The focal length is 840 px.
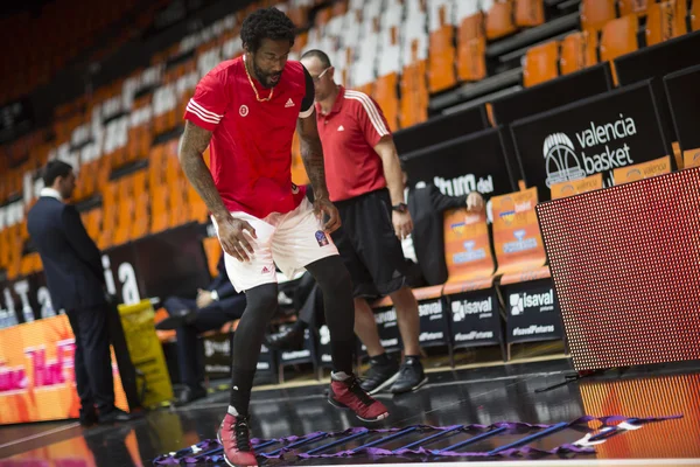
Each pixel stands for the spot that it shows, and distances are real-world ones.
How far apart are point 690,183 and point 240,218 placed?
1962mm

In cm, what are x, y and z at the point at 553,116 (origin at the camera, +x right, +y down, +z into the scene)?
(135, -78, 556)

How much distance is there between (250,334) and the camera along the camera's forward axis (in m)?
3.65

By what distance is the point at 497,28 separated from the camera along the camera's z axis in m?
10.1

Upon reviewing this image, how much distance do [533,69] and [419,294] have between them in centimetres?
394

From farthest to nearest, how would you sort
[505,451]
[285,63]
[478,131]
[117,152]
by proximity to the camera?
[117,152] → [478,131] → [285,63] → [505,451]

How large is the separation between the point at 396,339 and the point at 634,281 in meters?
2.51

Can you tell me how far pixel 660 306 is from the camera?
3.76 metres

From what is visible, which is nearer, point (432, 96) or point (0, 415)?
point (0, 415)

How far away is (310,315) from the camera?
6375 millimetres

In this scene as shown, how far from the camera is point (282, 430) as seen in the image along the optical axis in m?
4.63

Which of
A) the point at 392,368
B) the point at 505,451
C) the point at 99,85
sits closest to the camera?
the point at 505,451

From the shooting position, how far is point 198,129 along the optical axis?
3.67m

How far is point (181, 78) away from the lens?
16656mm

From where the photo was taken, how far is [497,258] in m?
5.84

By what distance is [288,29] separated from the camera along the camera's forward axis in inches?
137

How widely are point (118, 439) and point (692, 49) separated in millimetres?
4648

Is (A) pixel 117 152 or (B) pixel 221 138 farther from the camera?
(A) pixel 117 152

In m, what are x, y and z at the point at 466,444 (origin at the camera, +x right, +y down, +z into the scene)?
(0.45, 0.81, 3.22)

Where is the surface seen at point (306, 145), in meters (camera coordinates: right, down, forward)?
(-0.22, -0.44, 4.17)

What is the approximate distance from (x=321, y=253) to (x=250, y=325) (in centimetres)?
51

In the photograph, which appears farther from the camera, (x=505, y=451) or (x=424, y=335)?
(x=424, y=335)

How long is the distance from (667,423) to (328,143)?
2914 millimetres
